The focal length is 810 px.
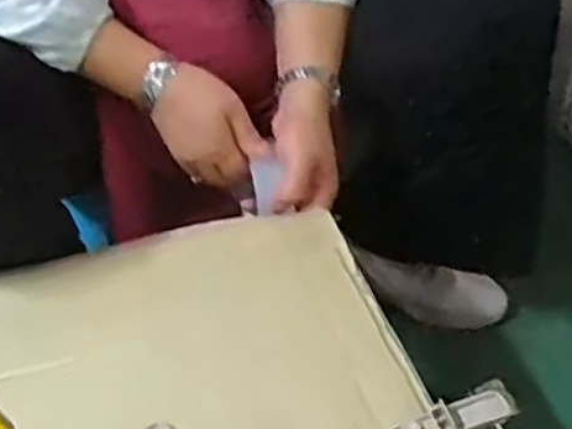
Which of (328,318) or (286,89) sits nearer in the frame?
(328,318)

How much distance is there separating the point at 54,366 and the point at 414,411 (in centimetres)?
25.4

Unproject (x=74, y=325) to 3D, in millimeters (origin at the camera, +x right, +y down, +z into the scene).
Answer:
(-157, 83, 605)

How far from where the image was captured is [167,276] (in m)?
0.643

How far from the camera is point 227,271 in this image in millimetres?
643

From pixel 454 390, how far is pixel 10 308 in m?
0.507

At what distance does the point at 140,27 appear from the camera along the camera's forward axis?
0.760 metres

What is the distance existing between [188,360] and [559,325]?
0.521 m

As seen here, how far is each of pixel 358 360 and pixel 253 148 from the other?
0.775ft

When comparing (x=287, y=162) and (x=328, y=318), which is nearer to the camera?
(x=328, y=318)

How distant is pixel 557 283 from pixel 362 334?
0.428 m

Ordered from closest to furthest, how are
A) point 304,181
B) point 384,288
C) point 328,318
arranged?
1. point 328,318
2. point 304,181
3. point 384,288

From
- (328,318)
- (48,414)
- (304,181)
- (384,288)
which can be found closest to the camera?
(48,414)

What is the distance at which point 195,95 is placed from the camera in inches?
28.20

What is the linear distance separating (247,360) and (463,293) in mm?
414

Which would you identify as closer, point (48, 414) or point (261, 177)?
point (48, 414)

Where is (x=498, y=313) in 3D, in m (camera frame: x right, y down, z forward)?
(0.245, 0.114, 0.928)

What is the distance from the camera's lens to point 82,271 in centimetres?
65.9

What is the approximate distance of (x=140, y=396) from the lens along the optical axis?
55.6cm

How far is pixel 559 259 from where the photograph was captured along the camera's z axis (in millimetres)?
936

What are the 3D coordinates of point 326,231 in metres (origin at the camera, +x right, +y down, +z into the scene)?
(0.034, 0.014, 0.670)

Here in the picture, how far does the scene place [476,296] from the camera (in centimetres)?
92.7

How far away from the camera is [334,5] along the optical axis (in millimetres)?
755
